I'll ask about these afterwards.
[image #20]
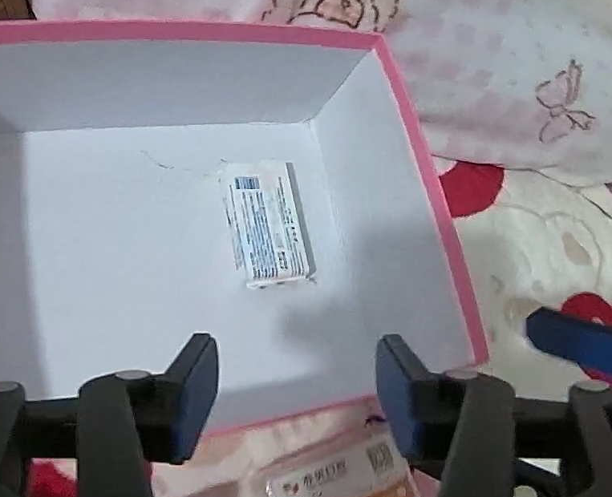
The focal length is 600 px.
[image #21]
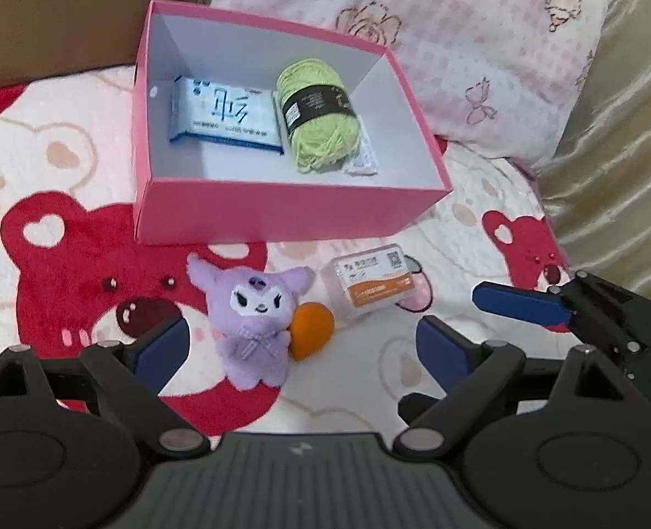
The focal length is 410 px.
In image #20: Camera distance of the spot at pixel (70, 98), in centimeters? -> 35.9 cm.
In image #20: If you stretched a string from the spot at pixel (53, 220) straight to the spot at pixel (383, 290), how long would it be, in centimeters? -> 22.7 cm.
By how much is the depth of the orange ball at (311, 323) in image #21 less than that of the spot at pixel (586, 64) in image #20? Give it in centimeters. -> 8.2 cm.
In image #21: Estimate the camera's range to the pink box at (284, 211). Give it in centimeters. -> 36.9 cm.
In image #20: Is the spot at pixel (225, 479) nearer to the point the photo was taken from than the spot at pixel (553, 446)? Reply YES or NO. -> NO.
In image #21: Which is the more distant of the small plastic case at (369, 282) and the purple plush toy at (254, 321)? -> The small plastic case.
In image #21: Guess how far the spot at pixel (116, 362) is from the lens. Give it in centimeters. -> 9.2 cm.
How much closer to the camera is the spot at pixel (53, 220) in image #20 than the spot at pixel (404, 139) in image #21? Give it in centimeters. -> 11.0 cm.
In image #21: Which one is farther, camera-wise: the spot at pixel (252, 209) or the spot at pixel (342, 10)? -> The spot at pixel (342, 10).
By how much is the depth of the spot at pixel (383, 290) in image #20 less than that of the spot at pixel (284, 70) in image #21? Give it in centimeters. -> 7.1 cm.
